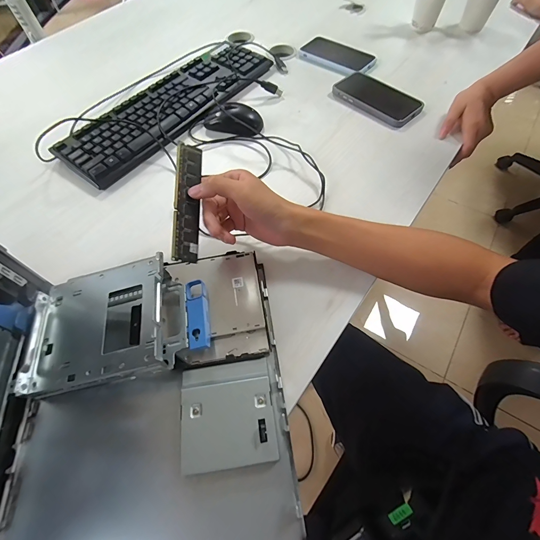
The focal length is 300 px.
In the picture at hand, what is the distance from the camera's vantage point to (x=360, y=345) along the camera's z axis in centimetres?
57.1

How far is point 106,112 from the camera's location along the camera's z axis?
54.4 centimetres

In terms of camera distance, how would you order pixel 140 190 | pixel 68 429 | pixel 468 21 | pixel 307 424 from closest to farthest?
1. pixel 68 429
2. pixel 140 190
3. pixel 468 21
4. pixel 307 424

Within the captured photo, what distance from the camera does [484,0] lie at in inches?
25.24

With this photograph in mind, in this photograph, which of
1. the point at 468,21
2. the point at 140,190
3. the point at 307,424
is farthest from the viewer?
the point at 307,424

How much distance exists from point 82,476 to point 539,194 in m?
1.89

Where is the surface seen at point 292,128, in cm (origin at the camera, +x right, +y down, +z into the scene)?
(4.2, -26.3, 55.9)

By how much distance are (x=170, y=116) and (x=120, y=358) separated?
1.408 feet

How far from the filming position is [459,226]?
136.7 centimetres

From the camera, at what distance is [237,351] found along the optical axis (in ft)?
1.10

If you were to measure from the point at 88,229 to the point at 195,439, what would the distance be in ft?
1.11

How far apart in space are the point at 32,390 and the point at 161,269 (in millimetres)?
171

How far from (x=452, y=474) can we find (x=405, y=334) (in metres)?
0.73

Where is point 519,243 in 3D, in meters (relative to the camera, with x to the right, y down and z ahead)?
(1.075, -0.116, 1.302)

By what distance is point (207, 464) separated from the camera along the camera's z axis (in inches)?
11.10

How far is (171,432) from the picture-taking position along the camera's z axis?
311mm

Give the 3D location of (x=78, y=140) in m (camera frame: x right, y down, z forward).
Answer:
(-0.320, -0.217, 0.504)

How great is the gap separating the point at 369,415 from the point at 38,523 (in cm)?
42.2

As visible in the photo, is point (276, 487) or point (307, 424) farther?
point (307, 424)

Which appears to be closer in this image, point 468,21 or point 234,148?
point 234,148

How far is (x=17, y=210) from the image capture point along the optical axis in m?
0.47

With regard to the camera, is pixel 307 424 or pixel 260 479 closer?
pixel 260 479

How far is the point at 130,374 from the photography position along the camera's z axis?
299 millimetres
